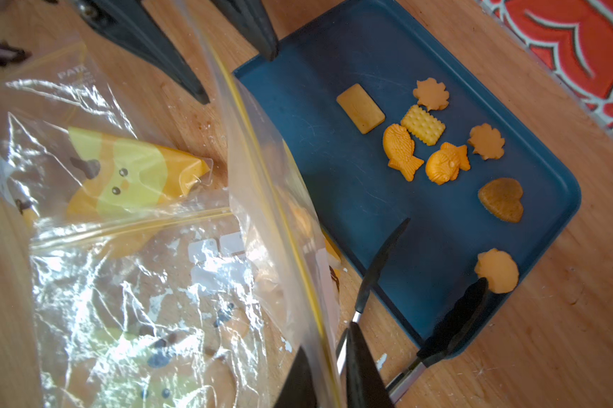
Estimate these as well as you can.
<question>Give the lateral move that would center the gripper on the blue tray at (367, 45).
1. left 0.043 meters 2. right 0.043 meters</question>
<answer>2.</answer>
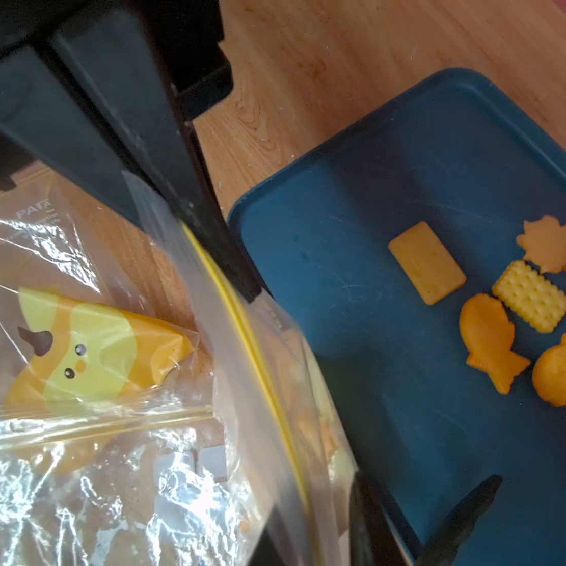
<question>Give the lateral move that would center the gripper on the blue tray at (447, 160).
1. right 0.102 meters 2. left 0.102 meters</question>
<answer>1.</answer>
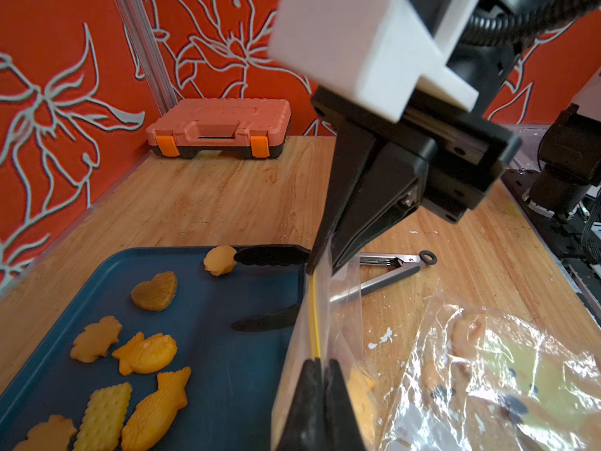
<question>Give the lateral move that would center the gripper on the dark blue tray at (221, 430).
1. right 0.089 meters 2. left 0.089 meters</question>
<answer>2.</answer>
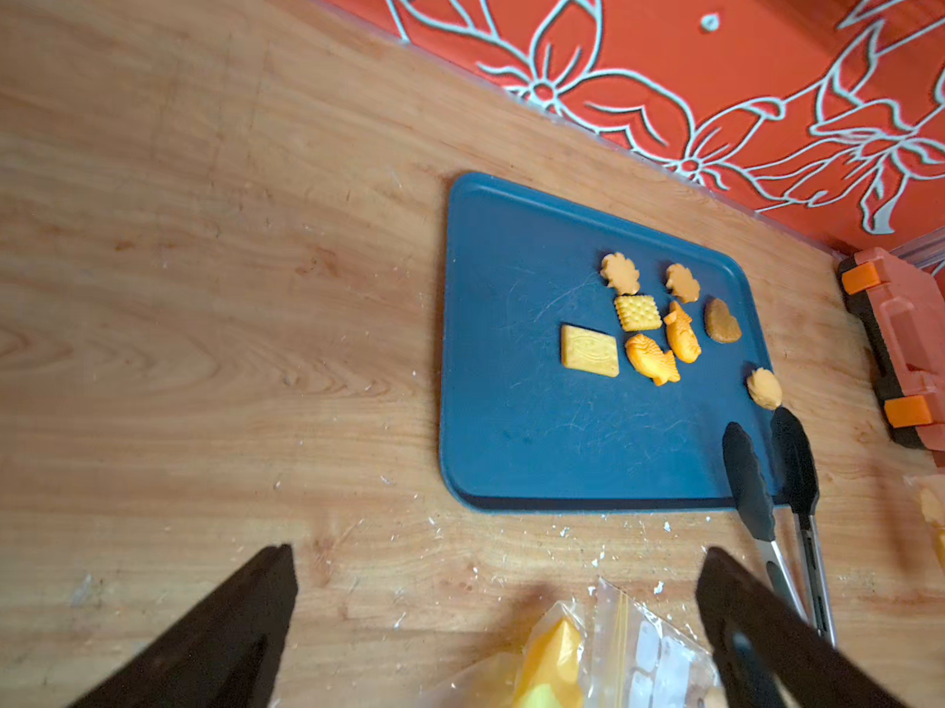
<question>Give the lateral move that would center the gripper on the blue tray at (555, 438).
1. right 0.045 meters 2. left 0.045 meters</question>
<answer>1.</answer>
